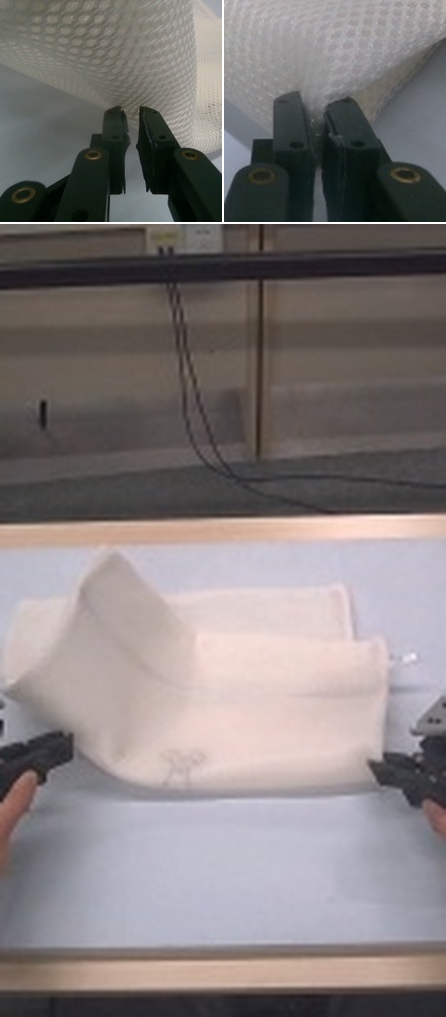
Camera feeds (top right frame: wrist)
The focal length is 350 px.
Input: camera to the surface at (438, 170) distance pls
[mm] Format: JSON
Output: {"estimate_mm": 136}
Input: The surface at (322, 53) is how far from the camera (mm)? Format: JSON
Output: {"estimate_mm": 97}
Input: Say the depth of the surface at (374, 74). [mm] Format: JSON
Output: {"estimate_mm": 101}
Input: What's the range from the camera to the surface at (346, 7) (mm)? Format: JSON
Output: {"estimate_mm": 105}
Input: How far from the camera would you say the surface at (368, 106) is (mm)? Format: JSON
Output: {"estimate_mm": 127}
Input: The surface at (425, 56) or the surface at (263, 13), which one's closer? Format: JSON
Output: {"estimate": "surface at (263, 13)"}
